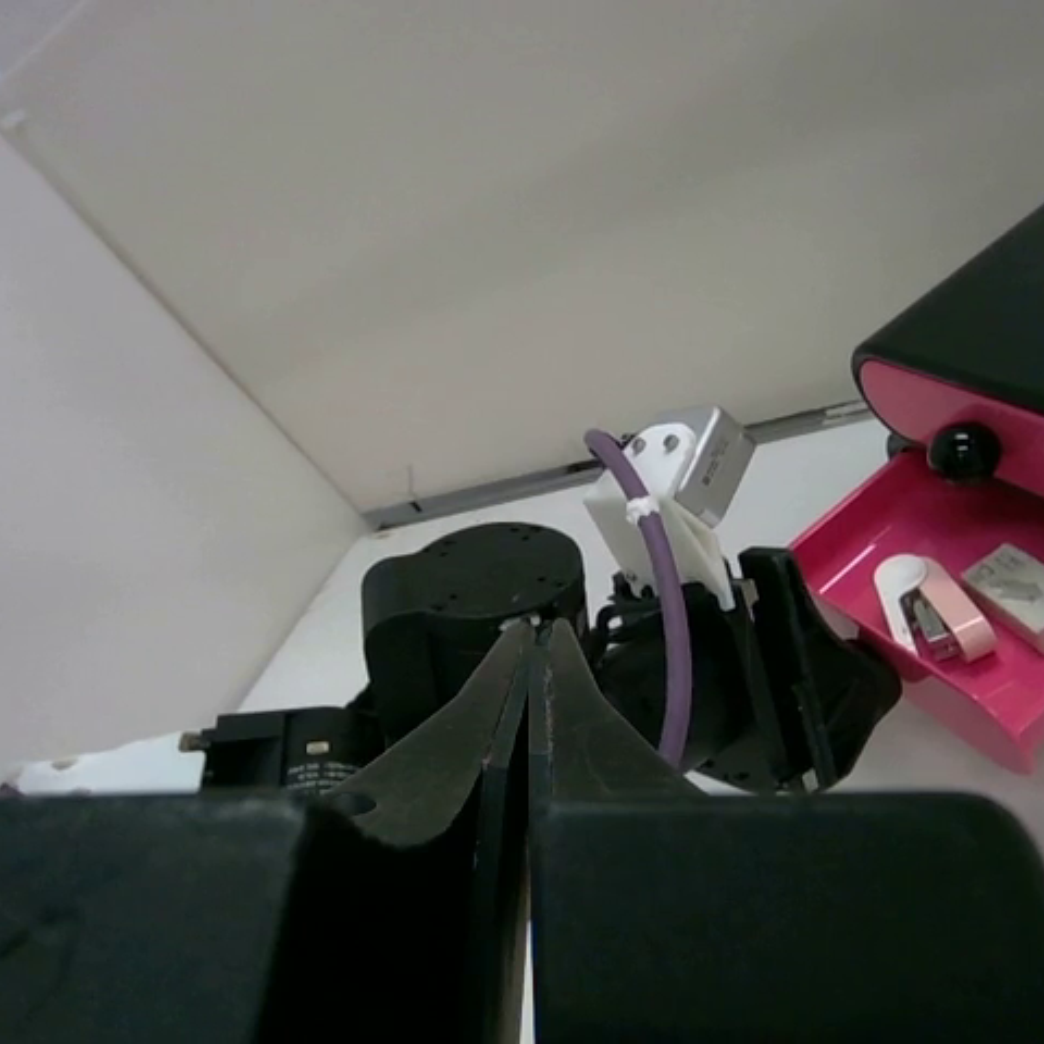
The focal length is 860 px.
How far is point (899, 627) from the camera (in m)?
0.396
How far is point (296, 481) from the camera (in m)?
1.029
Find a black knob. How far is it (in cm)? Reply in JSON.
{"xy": [966, 451], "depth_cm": 36.2}
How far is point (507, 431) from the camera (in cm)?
91.2
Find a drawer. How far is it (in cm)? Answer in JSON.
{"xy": [1005, 701], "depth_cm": 36.8}
